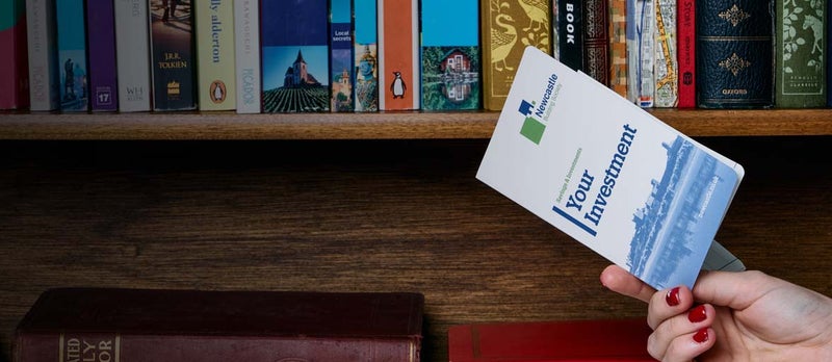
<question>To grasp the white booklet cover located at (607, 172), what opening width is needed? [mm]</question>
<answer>83 millimeters</answer>
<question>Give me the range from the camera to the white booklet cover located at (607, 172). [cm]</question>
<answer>81.4 centimeters</answer>
